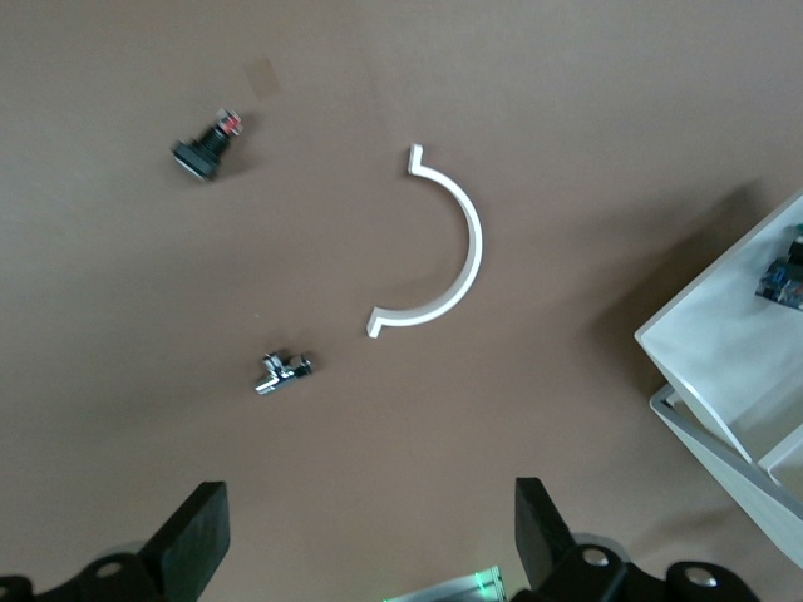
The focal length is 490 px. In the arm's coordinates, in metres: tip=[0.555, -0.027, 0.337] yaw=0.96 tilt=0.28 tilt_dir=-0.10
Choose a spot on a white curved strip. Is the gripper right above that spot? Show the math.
White curved strip: at (383, 316)
Spot straight below the gripper: (345, 256)
Offset right in the image ≈ 0.035 m
Offset up in the image ≈ -0.062 m
Image right, in the arm's axes = (cos(yaw), sin(yaw)) = (cos(0.96), sin(0.96)) = (0.574, 0.819)
Image up, in the arm's axes = (-sin(yaw), cos(yaw)) = (-0.819, 0.574)
Move = offset right × image right + offset up × image up = 0.035 × (0.574, 0.819) + (-0.062) × (-0.819, 0.574) = (0.071, -0.007) m
Goal = tip + move = (0.555, -0.027) + (0.071, -0.007) = (0.626, -0.034) m
Length of the move = √(0.071² + (-0.007)²) = 0.071 m
Lined up (within 0.02 m)? 0.071 ≥ 0.02, so no
